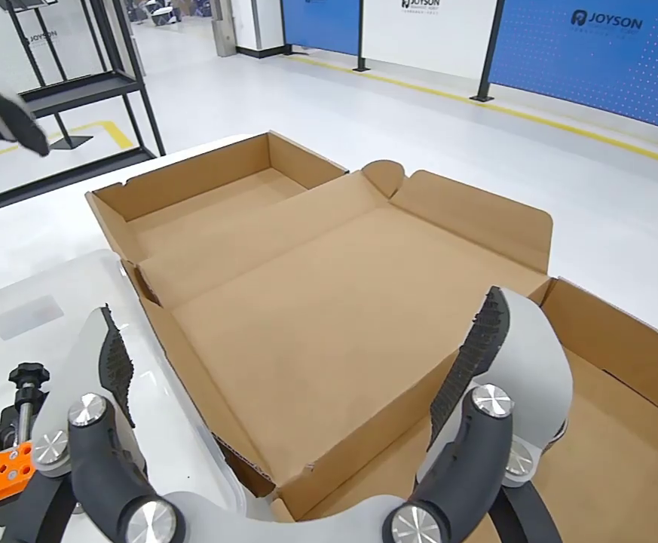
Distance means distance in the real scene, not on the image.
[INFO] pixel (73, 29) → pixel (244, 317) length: 4.19m
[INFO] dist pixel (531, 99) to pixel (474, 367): 3.32m
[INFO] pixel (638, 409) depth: 0.32m
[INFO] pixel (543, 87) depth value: 2.69m
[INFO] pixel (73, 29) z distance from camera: 3.10m
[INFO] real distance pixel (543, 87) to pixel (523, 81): 0.16m
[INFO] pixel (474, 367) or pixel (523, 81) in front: Pixel (474, 367)
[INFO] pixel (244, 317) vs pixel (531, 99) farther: Pixel (531, 99)
